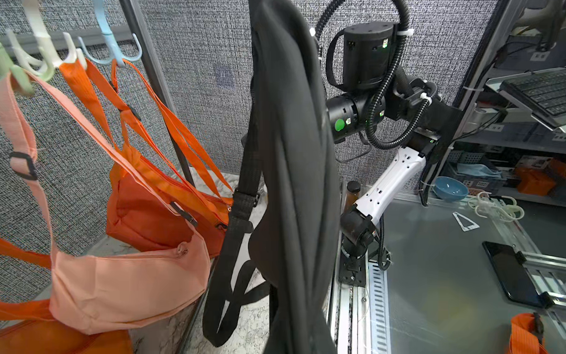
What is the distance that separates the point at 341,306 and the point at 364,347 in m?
0.084

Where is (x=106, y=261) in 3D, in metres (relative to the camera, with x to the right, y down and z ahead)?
(-0.294, 0.133, 0.364)

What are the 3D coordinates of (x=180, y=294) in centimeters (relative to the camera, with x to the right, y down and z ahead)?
(-20.9, 22.7, 43.6)

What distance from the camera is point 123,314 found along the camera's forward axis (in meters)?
0.355

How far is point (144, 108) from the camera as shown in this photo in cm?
78.2

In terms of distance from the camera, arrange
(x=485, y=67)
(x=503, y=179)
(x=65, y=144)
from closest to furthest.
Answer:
(x=485, y=67), (x=65, y=144), (x=503, y=179)

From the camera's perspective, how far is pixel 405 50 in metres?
0.548

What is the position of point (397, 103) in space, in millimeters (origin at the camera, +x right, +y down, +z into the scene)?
(168, -100, 299)

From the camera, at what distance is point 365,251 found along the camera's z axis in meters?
0.550

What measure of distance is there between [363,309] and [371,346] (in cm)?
6.9

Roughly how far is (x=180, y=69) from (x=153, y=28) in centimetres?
12.4

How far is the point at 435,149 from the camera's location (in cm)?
45.9

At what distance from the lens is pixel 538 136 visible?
1.353 meters

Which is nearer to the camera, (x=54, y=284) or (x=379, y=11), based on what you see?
(x=54, y=284)

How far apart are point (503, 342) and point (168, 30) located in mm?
1169

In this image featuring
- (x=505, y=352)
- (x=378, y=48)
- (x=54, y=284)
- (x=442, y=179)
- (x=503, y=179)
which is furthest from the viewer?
(x=503, y=179)

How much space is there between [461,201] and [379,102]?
688mm

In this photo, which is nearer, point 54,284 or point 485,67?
point 54,284

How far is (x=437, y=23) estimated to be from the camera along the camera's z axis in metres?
0.501

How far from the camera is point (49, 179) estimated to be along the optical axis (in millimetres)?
563

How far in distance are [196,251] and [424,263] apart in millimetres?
604

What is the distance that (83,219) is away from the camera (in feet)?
2.099

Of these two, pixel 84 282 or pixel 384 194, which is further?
pixel 384 194
